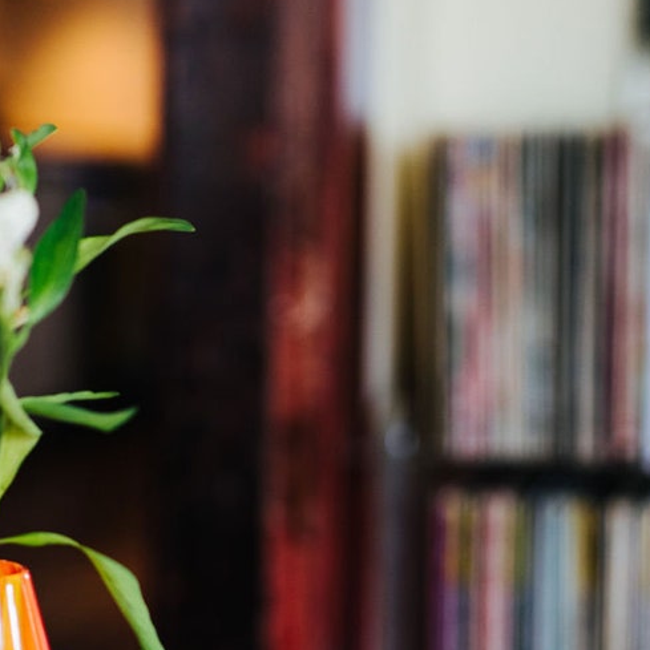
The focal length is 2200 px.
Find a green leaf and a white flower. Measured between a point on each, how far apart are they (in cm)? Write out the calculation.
Green leaf: at (126, 605), depth: about 102.6 cm
White flower: at (4, 243), depth: about 93.5 cm
Difference across the image: about 16.7 cm
Depth difference = 102.6 - 93.5 = 9.1 cm
Total distance = sqrt(difference across the image^2 + depth difference^2) = sqrt(16.7^2 + 9.1^2) = 19.0 cm
